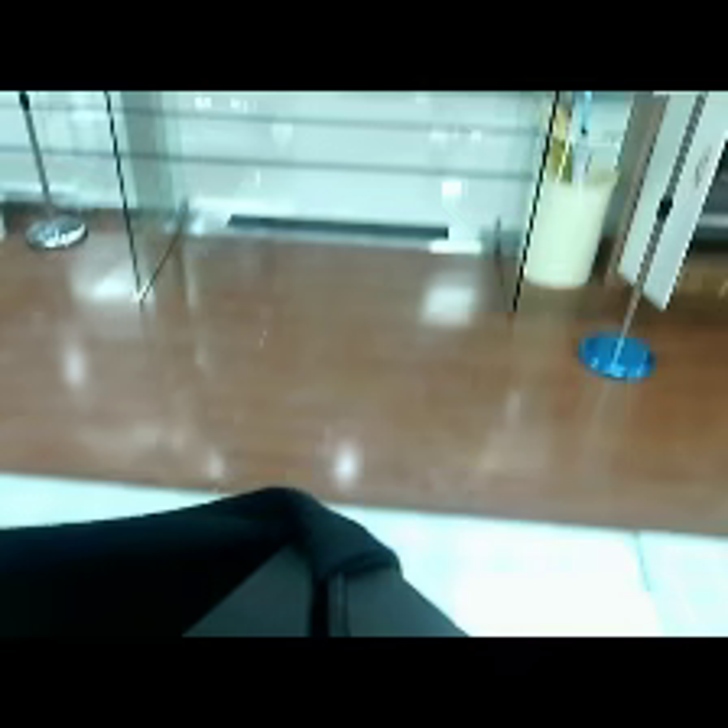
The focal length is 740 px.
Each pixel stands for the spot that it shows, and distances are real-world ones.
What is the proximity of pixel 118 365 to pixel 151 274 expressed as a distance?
0.846 feet

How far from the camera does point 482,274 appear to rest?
4.435 feet

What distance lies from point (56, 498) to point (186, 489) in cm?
16.1

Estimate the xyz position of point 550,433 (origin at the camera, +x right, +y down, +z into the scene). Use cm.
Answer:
(32.7, 4.1, 103.8)

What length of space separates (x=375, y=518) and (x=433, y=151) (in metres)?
0.78

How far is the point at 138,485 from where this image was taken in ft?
3.12

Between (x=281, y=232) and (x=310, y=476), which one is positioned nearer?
(x=310, y=476)

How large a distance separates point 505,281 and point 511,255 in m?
0.09

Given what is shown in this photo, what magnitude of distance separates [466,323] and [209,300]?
0.43 meters

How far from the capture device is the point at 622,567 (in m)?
0.87

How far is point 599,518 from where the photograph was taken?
92.1 cm

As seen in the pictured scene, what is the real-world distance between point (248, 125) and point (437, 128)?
0.35m

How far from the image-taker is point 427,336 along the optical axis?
1204 mm

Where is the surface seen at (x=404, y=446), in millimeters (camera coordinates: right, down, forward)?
(120, 58, 1011)

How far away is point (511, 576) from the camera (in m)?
0.85

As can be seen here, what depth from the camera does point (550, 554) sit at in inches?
34.51

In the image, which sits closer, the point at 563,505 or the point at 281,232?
the point at 563,505

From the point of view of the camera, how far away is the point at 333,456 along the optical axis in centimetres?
99.6

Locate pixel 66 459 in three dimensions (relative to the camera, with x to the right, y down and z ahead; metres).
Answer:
(-0.328, 0.073, 0.981)

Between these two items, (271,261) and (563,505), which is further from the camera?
(271,261)

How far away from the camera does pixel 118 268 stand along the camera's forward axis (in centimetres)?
134.0
